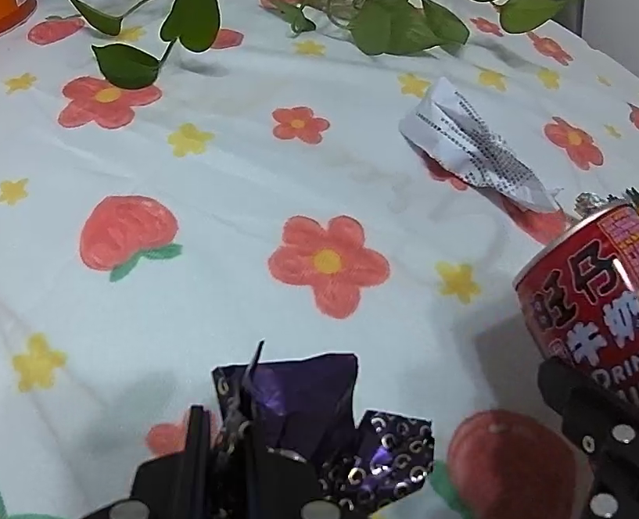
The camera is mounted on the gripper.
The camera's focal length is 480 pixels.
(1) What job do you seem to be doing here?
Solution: clearing litter off a table
(2) is point (127, 249) behind point (287, 469) depth-wise
Reply YES or NO.
Solution: YES
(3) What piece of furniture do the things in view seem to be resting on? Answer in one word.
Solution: table
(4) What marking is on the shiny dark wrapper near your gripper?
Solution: small silvery rings
(5) Find which of the spot located at (302, 415) and point (535, 363) lies farther from the camera.
Solution: I'd go with point (535, 363).
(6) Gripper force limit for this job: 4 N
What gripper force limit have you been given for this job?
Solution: 4 N
